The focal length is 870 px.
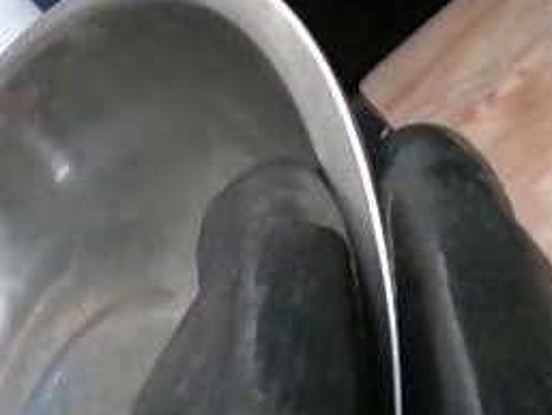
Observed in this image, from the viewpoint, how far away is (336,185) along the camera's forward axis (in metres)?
0.087

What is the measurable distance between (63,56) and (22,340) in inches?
2.68

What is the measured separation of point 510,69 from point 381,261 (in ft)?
1.653

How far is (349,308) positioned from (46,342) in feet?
0.470

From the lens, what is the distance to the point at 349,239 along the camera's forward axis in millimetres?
79

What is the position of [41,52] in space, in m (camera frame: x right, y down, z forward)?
(-0.046, -0.030, 0.180)

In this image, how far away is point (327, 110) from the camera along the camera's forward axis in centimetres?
9.4

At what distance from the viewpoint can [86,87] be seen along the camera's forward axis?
0.178 meters

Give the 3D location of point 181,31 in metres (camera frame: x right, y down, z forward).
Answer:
(-0.015, -0.028, 0.145)

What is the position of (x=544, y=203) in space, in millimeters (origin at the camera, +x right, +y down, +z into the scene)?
(120, -2, 383)

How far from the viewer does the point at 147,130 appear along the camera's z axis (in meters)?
0.172

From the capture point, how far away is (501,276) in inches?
2.64

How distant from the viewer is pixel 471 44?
0.642 meters

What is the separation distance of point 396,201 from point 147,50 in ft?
0.291

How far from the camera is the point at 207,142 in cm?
15.7

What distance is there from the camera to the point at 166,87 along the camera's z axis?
0.161 metres
